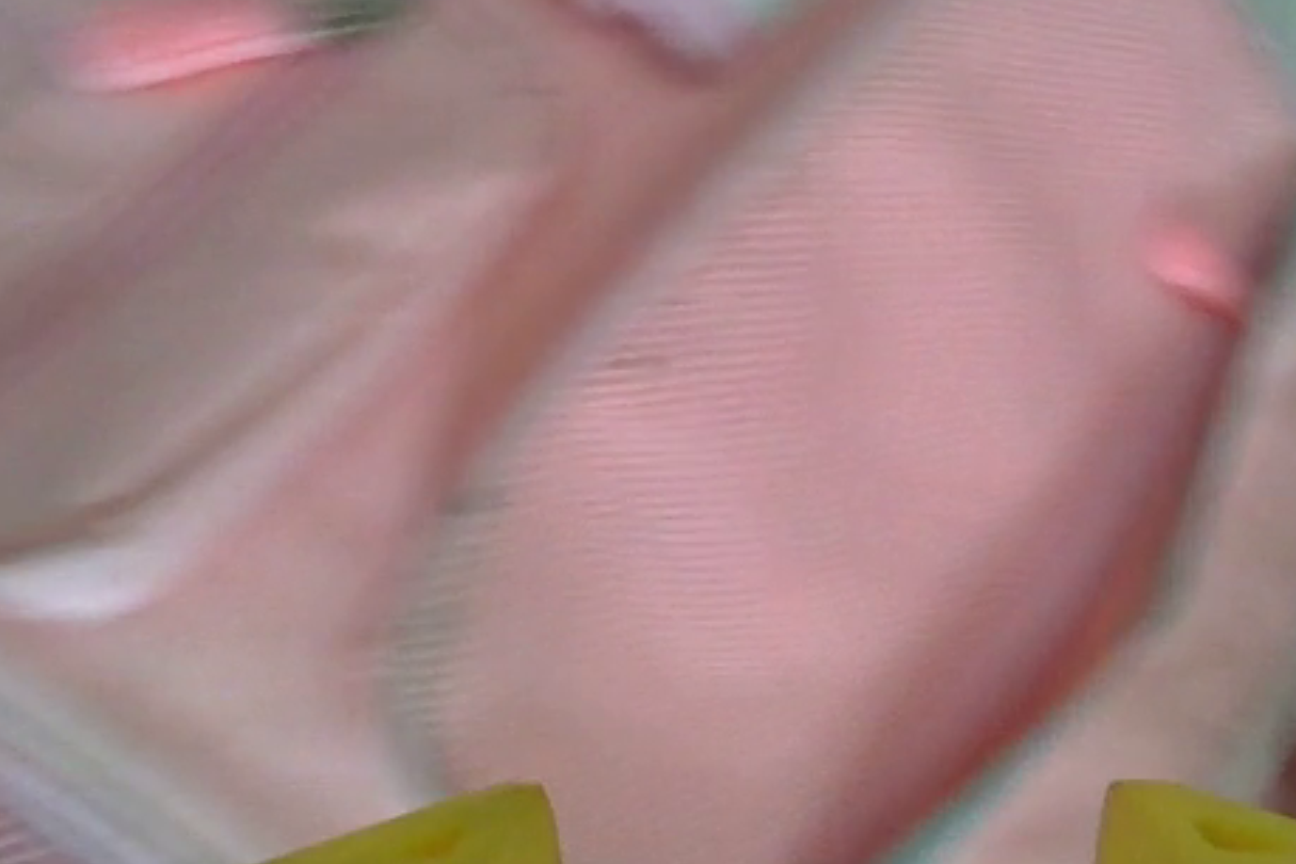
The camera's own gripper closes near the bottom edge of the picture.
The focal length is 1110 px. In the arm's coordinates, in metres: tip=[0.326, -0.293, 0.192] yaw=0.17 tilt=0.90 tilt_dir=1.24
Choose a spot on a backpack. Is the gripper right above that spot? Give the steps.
Backpack: pixel (766, 379)
Going straight down, the gripper lands at: (422, 787)
Offset right in the picture ≈ 0.041 m
Offset up in the picture ≈ 0.074 m
Picture right, in the arm's axes = (cos(yaw), sin(yaw)) = (cos(0.17), sin(0.17)) = (0.986, 0.169)
Picture up, in the arm's axes = (-sin(yaw), cos(yaw)) = (-0.169, 0.986)
Move = offset right · picture right + offset up · picture up = 0.041 · (0.986, 0.169) + 0.074 · (-0.169, 0.986) = (0.028, 0.080) m
Target = tip + move = (0.326, -0.293) + (0.028, 0.080) = (0.354, -0.213) m
Length of the move = √(0.028² + 0.080²) = 0.085 m
Lined up (within 0.02 m)? 0.085 ≥ 0.02, so no
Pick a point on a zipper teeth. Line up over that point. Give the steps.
Zipper teeth: pixel (170, 204)
Going straight down, the gripper lands at: (422, 787)
Offset right in the picture ≈ -0.060 m
Offset up in the picture ≈ 0.089 m
Picture right, in the arm's axes = (cos(yaw), sin(yaw)) = (cos(0.17), sin(0.17)) = (0.986, 0.169)
Picture up, in the arm's axes = (-sin(yaw), cos(yaw)) = (-0.169, 0.986)
Move = offset right · picture right + offset up · picture up = -0.060 · (0.986, 0.169) + 0.089 · (-0.169, 0.986) = (-0.074, 0.078) m
Target = tip + move = (0.326, -0.293) + (-0.074, 0.078) = (0.252, -0.215) m
Length of the move = √((-0.074)² + 0.078²) = 0.108 m
Already lined up (within 0.02 m)? 0.108 ≥ 0.02, so no
